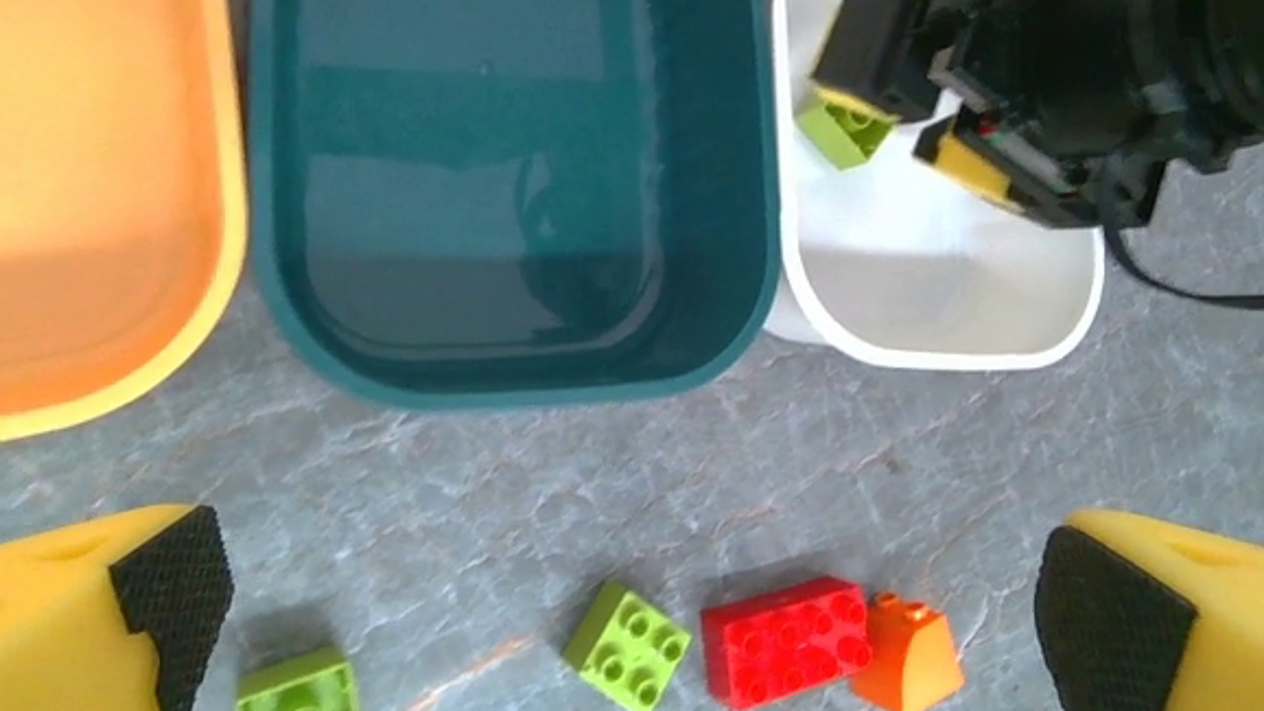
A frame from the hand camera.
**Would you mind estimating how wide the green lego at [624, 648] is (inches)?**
1.4 inches.

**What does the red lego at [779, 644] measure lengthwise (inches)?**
2.5 inches.

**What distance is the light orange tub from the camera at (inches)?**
10.4 inches.

